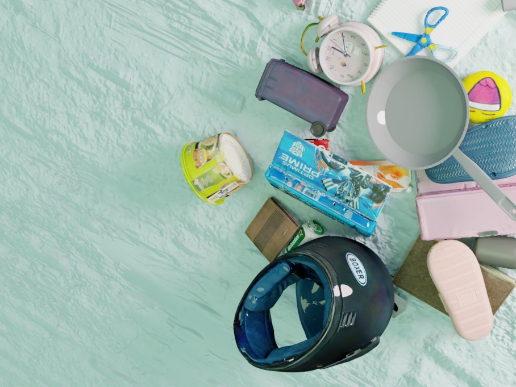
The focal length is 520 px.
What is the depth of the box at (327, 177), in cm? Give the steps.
Endpoints: (274, 154), (380, 211)
True span ~ 23.9 cm
Span in the image = sqrt((380 - 274)**2 + (211 - 154)**2) = 120 px
Distance = focal length * true span / span in the image = 520 * 23.9 / 120 = 103.6 cm
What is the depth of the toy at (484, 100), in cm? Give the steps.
Endpoints: (482, 70), (482, 123)
True span ~ 9.2 cm
Span in the image = 123 - 70 = 53 px
Distance = focal length * true span / span in the image = 520 * 9.2 / 53 = 90.3 cm
